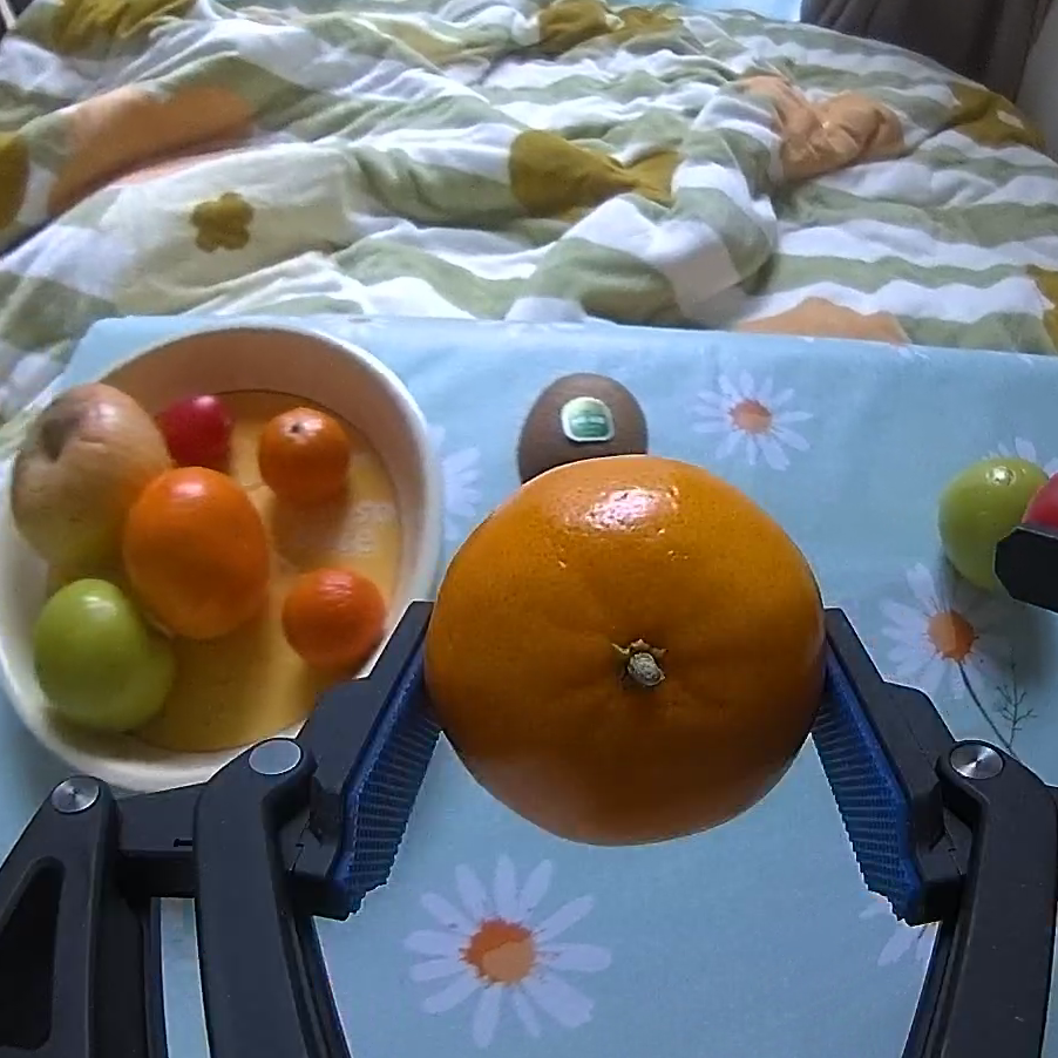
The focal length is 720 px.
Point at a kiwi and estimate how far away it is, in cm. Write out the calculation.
Location: (577, 418)
Opposite edges: (519, 435), (638, 405)
Apparent size = sqrt((638 - 519)**2 + (435 - 405)**2) = 123 px
Actual size ~ 4.8 cm
Depth = focal length * actual size / apparent size = 720 * 4.8 / 123 = 28.1 cm
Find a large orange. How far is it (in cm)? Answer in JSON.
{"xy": [623, 645], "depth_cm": 8.3}
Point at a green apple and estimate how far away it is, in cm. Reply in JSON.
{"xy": [102, 666], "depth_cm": 17.5}
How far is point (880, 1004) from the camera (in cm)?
17.7
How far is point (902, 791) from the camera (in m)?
0.072
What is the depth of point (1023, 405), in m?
0.353
